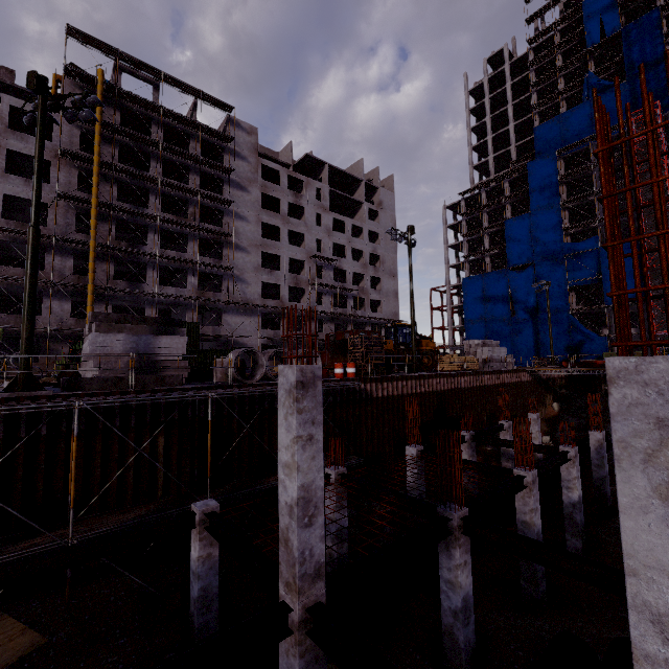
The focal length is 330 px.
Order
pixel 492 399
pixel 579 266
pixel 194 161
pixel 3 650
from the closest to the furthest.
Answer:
pixel 3 650 < pixel 492 399 < pixel 194 161 < pixel 579 266

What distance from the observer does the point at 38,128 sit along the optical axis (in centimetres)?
1193

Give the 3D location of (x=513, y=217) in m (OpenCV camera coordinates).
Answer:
(29.01, -18.86, 54.12)

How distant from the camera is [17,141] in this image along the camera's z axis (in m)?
29.0

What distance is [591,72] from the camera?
50250 millimetres

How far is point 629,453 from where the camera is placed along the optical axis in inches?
98.1

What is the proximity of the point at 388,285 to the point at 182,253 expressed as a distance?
34430 millimetres

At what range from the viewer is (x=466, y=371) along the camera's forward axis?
1122 inches

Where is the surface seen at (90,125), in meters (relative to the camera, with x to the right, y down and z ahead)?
(-23.71, -20.26, 32.50)

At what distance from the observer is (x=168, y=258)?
35344 mm

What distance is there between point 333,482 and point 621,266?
38.8 feet

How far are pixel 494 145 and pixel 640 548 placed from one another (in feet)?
265

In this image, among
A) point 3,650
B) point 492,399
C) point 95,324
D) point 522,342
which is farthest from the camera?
point 522,342

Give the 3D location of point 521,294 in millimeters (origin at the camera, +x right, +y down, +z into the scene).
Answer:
(29303, -6320, 52531)

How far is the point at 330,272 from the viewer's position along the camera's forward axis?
5081cm

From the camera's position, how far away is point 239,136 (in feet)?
141

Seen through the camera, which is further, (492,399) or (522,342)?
(522,342)

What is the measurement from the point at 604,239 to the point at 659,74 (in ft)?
72.7

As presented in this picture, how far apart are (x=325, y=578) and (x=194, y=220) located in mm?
39436

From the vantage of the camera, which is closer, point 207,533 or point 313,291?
point 207,533

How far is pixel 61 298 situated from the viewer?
3002 centimetres

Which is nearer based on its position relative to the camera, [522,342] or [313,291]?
[313,291]

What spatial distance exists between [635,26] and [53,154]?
244 feet
